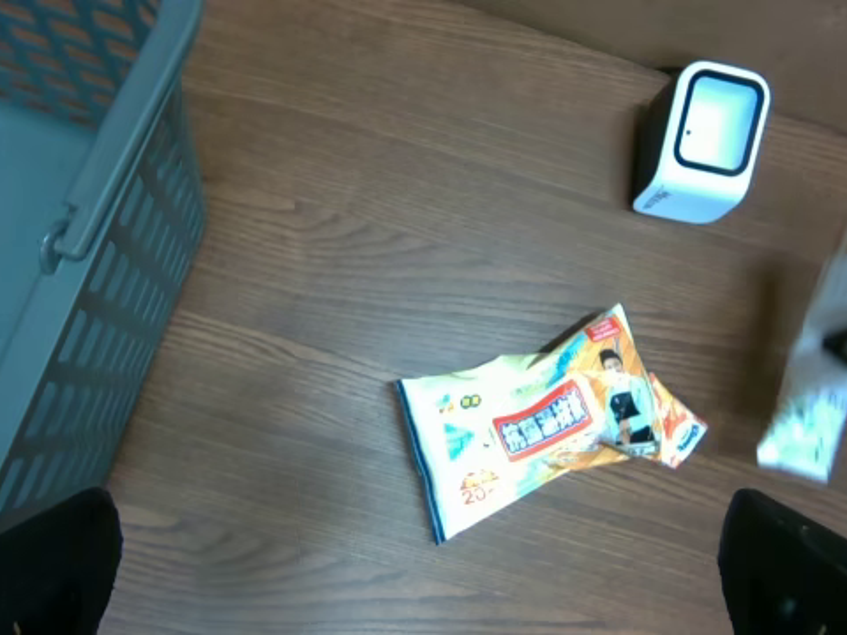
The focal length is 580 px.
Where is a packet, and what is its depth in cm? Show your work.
Location: (532, 417)
Endpoints: (416, 460), (656, 383)
Size in pixels = sqrt((656 - 416)^2 + (460 - 383)^2) = 252 px
Physical size: about 21.0 cm
Distance from the camera = focal length * physical size / size in pixels = 580 * 21.0 / 252 = 48.3 cm
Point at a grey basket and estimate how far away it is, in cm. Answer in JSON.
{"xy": [25, 200], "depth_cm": 47.3}
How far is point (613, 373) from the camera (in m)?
0.472
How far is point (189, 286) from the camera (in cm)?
49.4
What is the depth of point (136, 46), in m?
0.342
